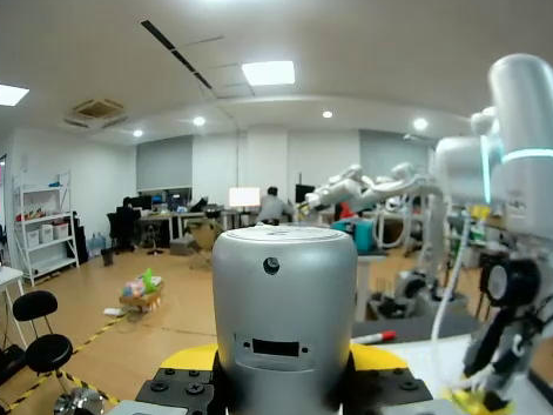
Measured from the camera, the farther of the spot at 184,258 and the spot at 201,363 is the spot at 184,258.
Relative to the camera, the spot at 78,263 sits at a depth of 3.46 m.
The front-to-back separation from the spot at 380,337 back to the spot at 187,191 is 4.60 m.
